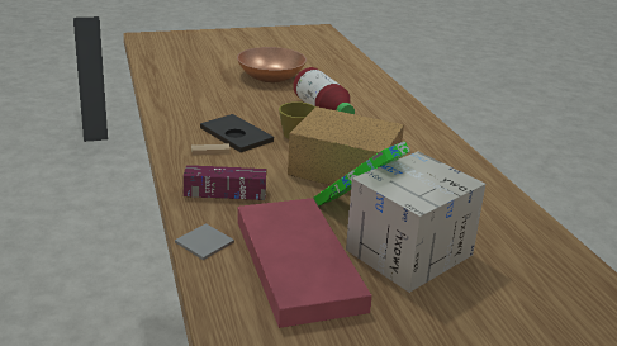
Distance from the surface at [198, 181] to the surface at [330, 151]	19.4 centimeters
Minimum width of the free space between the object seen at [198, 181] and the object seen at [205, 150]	9.6 centimeters
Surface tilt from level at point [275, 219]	0°
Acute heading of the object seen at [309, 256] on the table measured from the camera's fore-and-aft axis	19°
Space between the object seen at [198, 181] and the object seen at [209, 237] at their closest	7.1 centimeters
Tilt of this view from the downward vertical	61°
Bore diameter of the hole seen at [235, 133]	3.5 centimeters
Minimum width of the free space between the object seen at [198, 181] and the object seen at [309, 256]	4.7 centimeters
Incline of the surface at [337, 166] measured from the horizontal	90°
